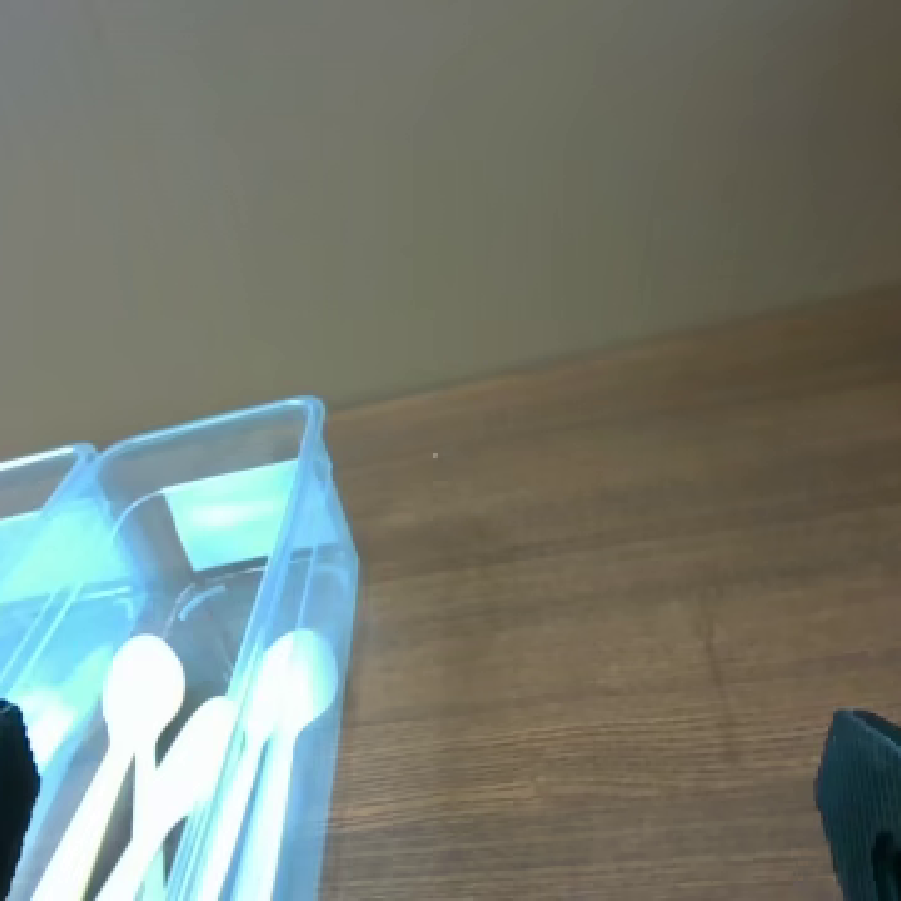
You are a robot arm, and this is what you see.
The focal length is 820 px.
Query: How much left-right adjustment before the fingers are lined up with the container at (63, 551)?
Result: That's 7.7 inches left.
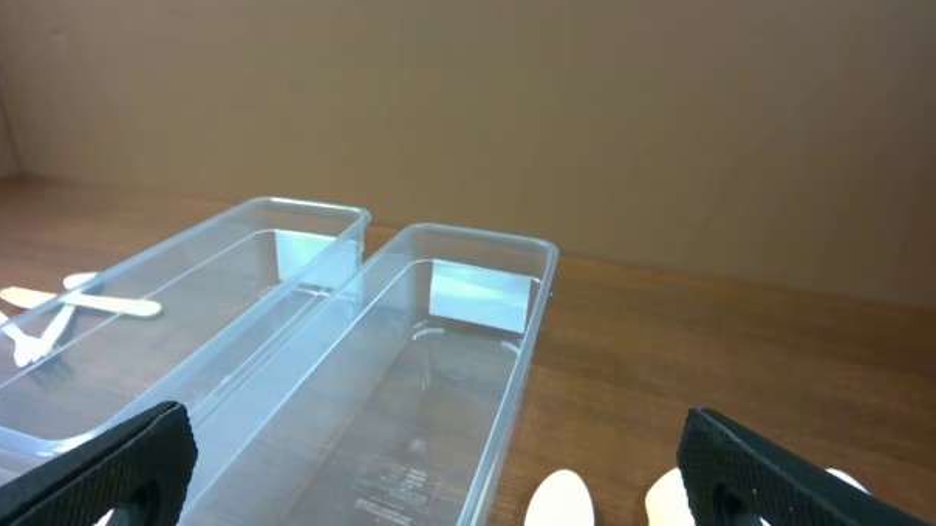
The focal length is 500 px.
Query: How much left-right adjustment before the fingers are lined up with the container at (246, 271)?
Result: That's 7.5 inches left.
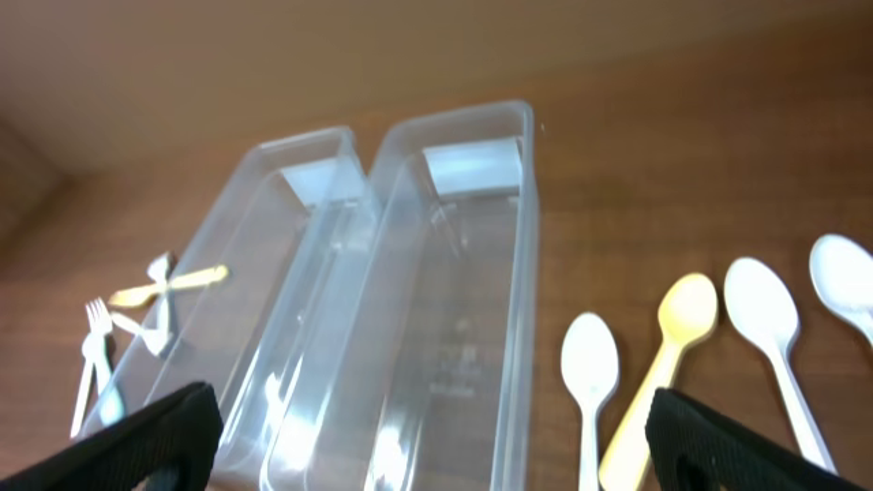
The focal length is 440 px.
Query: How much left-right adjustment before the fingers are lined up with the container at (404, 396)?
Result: That's 0.9 inches left.
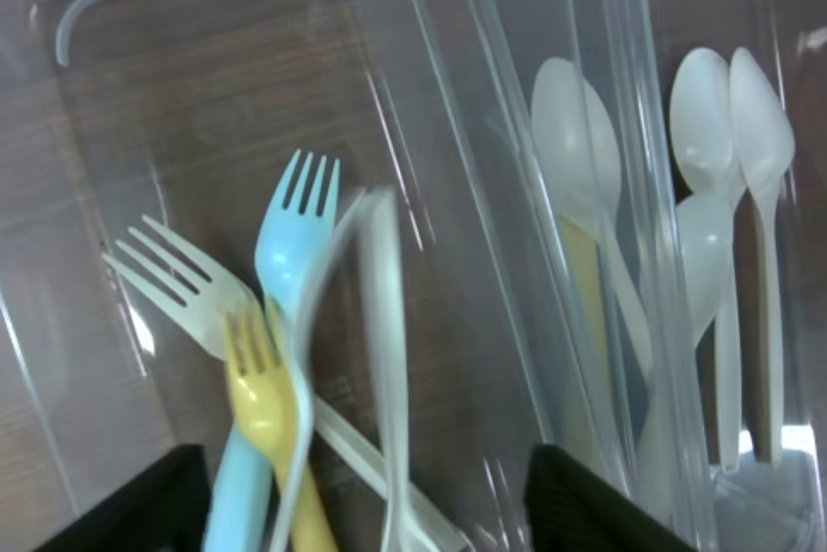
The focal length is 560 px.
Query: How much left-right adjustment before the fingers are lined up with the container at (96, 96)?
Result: That's 3.9 inches left.
